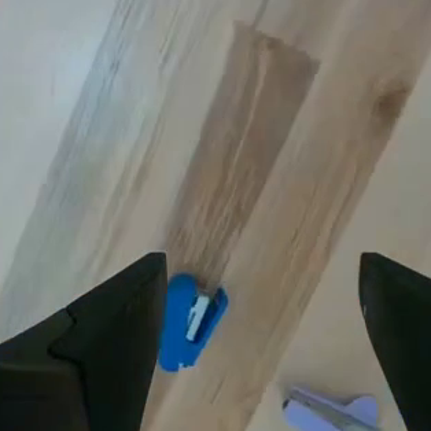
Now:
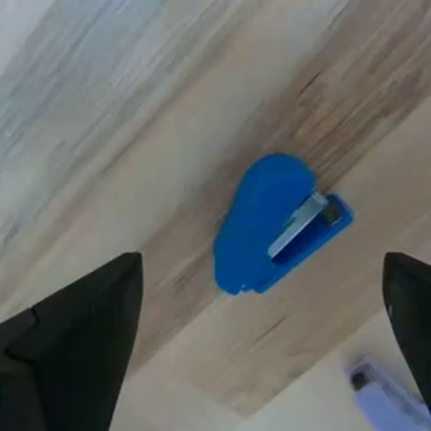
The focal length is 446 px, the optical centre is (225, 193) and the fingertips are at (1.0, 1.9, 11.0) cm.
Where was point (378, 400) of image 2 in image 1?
[303, 414]
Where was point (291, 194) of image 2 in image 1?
[186, 299]
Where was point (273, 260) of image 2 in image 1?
[193, 341]
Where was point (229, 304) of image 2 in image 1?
[184, 379]
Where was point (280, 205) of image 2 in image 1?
[184, 306]
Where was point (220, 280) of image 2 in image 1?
[167, 365]
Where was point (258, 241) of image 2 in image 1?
[179, 333]
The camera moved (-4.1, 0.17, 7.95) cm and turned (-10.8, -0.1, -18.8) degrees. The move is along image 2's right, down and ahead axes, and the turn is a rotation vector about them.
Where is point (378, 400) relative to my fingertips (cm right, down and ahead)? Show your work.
Same point in image 1: (303, 414)
Lens distortion: small
With the camera's turn undone = (303, 414) rotated by (10.8, 0.1, 18.8) degrees = (241, 331)
Parallax in x = 241 - 378 = -137 px
Pixels from centre = 241 - 225 = 16 px
Depth = (focal length * move right - pixels from centre * move ahead) / parallax = (446 * (-4.1) - 16 * 7.95) / (-137) = (-1828.6 - 127.2) / (-137) = -1955.8 / (-137) = 14.3 cm
Right of the camera = (x - centre x) * depth / focal length = (378 - 225) * 14.3 / 446 = 4.9 cm
Down from the camera = (y - centre y) * depth / focal length = (400 - 193) * 14.3 / 446 = 6.6 cm
Offset = (right, down, depth) - fingertips = (4.9, 6.6, 14.3) - (1.0, 1.9, 11.0) = (3.9, 4.7, 3.3) cm
Between the fingers? no
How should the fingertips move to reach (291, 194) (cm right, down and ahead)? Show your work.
Same point in image 1: (186, 299)
Lens distortion: small
With the camera's turn undone = (186, 299) rotated by (10.8, 0.1, 18.8) degrees = (170, 197)
Parallax in x = 170 - 291 = -121 px
Pixels from centre = 170 - 225 = -55 px
Depth = (focal length * move right - pixels from centre * move ahead) / parallax = (446 * (-4.1) - (-55) * 7.95) / (-121) = (-1828.6 - (-437.25)) / (-121) = -1391.35 / (-121) = 11.5 cm
Right of the camera = (x - centre x) * depth / focal length = (291 - 225) * 11.5 / 446 = 1.7 cm
Down from the camera = (y - centre y) * depth / focal length = (194 - 193) * 11.5 / 446 = 0.0 cm
Offset = (right, down, depth) - fingertips = (1.7, 0.0, 11.5) - (1.0, 1.9, 11.0) = (0.7, -1.9, 0.5) cm
Between the fingers? maybe
